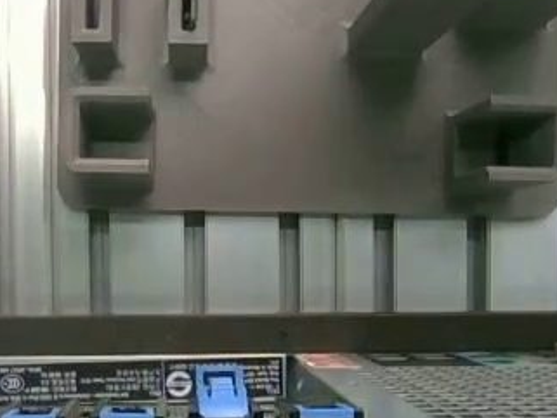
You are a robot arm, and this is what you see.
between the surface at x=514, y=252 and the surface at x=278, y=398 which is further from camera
I think the surface at x=514, y=252.

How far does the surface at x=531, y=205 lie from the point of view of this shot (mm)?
Its depth is about 306 millimetres.

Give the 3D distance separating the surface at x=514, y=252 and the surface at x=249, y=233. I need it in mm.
It's about 114 millimetres.

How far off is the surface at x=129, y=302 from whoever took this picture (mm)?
278 millimetres.

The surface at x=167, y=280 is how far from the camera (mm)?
It's roughly 282 millimetres from the lens.

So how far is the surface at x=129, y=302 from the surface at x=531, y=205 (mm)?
I get 175 millimetres.

